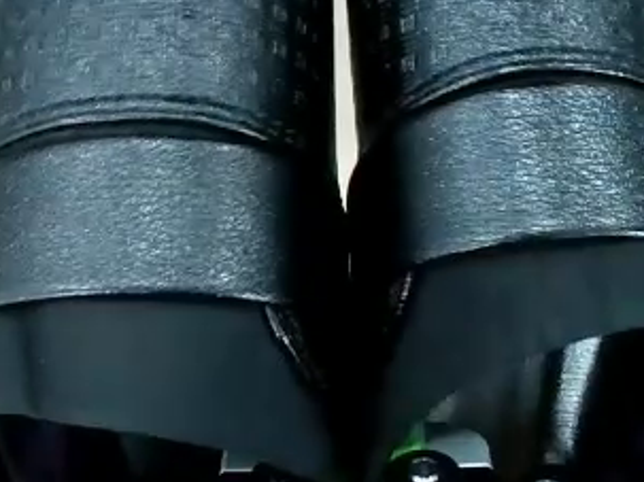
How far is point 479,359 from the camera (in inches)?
3.78

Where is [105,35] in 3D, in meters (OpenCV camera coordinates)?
(-0.031, -0.029, 0.104)

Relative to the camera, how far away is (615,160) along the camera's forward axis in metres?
0.097

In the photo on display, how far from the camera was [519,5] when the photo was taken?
0.333 feet

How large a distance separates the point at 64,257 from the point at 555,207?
0.064 m

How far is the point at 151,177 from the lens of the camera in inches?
3.97

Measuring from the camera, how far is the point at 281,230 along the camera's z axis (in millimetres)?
105

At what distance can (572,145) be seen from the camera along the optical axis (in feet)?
0.320

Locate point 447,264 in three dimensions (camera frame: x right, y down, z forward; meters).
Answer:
(0.016, 0.003, 0.100)

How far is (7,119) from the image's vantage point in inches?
4.21

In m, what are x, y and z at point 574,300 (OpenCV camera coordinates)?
(0.032, 0.008, 0.093)

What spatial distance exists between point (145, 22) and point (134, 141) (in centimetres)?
1.7

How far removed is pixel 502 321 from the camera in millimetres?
96

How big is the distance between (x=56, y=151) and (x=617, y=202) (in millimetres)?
76

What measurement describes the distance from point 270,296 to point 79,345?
0.026m

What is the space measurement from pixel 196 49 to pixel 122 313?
0.038 metres

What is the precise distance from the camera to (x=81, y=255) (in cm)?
9.8

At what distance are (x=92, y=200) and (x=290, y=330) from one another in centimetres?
3.1
